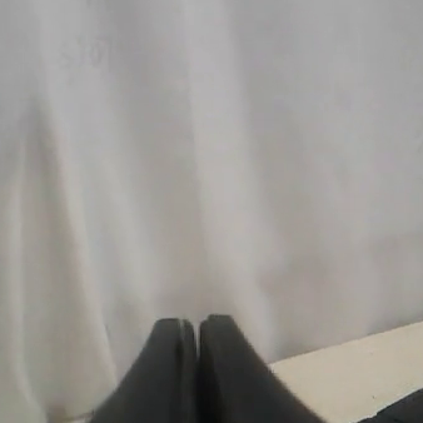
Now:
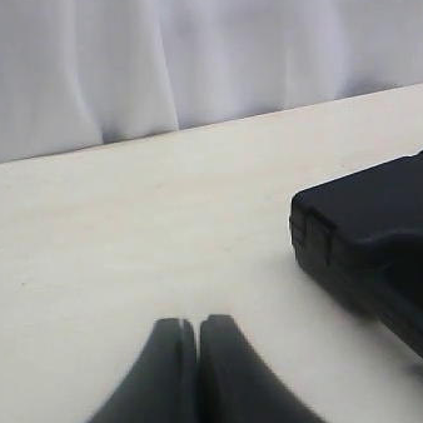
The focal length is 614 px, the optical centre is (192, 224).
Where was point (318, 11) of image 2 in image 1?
[241, 290]
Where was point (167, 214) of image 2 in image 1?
out of view
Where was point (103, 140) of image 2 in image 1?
[47, 422]
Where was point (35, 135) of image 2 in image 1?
out of view
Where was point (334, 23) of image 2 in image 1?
[257, 298]
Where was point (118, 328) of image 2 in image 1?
out of view
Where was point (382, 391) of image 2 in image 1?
out of view
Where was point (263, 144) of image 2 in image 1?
hidden
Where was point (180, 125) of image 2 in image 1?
hidden
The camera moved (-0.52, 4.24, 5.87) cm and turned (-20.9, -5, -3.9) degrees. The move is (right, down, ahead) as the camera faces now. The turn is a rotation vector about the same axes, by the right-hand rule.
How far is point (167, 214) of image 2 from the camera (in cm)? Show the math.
Same point in image 1: out of view, so can't triangulate
Depth ≈ 54.1 cm
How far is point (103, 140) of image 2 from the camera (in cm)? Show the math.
Same point in image 1: (47, 422)
Lens distortion: small
Without the rotation = (47, 422) rotated by (20.9, 5, 3.9) degrees = (103, 182)
Parallax in y = 182 − 140 = 42 px
Pixels from centre = 182 − 224 = -42 px
Depth = (focal length × move down − pixels from centre × move ahead) ÷ parallax = (614 × 4.24 − (-42) × 5.87) ÷ 42 = (2603.36 − (-246.54)) ÷ 42 = 2849.9 ÷ 42 = 67.9 cm
